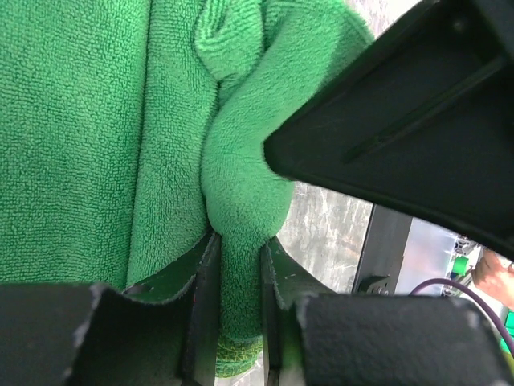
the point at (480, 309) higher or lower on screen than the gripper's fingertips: lower
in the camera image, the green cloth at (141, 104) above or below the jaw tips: above
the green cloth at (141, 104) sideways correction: left by 4 cm
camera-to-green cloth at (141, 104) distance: 12 cm
